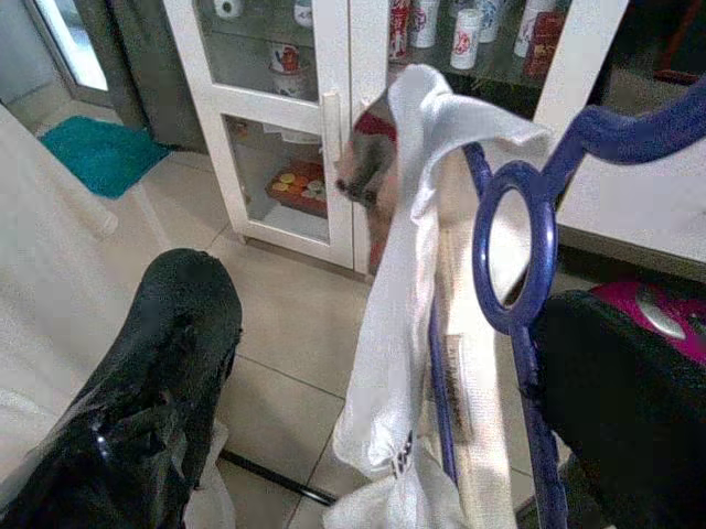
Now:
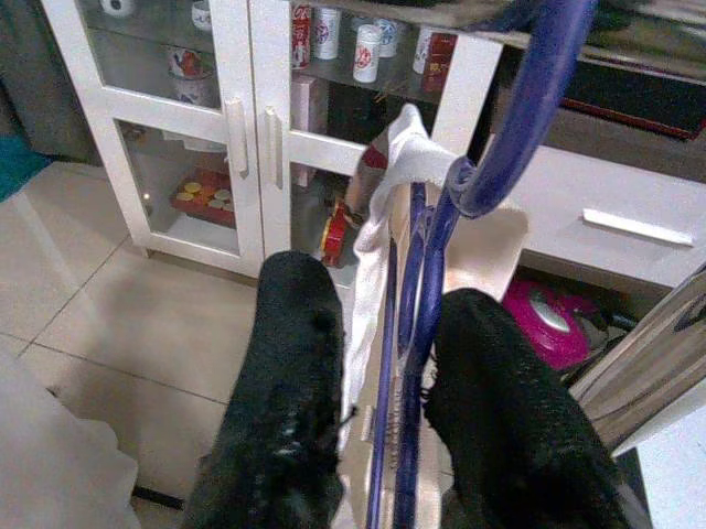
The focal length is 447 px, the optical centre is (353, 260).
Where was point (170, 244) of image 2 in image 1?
[265, 231]
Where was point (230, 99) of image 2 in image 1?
[327, 92]
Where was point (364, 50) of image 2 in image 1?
[463, 35]
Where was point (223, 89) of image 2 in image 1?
[321, 82]
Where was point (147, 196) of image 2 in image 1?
[246, 186]
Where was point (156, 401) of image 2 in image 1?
[248, 378]
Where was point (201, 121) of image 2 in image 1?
[299, 114]
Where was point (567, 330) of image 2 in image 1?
[682, 336]
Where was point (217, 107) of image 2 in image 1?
[315, 100]
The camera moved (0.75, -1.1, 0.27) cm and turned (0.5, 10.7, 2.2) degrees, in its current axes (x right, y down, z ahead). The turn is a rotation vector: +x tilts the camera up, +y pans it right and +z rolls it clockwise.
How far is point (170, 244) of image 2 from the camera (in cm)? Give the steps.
In image 1: (265, 231)
Lens distortion: small
Without the rotation = (265, 231) rotated by (-0.5, -10.7, -2.2) degrees = (173, 239)
Disparity in y = 239 − 244 = -5 px, too small to triangulate
Estimated depth ≈ 111.1 cm
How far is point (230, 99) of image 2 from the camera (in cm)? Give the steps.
In image 1: (327, 92)
Lens distortion: small
Without the rotation = (327, 92) rotated by (-0.5, -10.7, -2.2) degrees = (235, 94)
Disparity in x = 235 − 230 = 5 px, too small to triangulate
Estimated depth ≈ 75.8 cm
